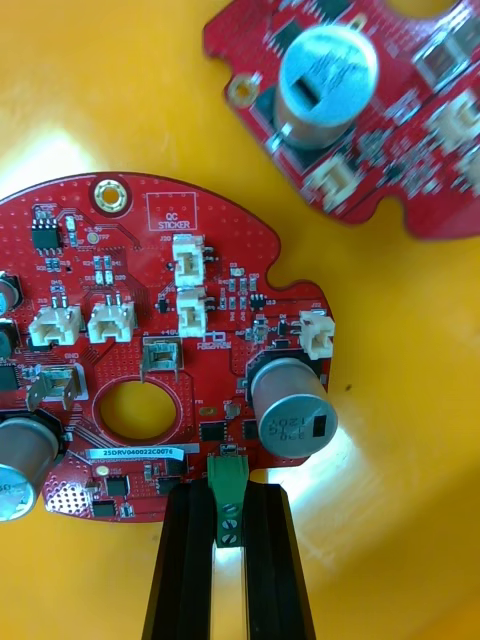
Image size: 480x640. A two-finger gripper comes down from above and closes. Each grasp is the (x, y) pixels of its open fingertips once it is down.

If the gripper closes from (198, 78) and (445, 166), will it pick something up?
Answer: Yes

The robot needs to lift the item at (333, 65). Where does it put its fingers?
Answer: [[218, 139], [412, 139]]

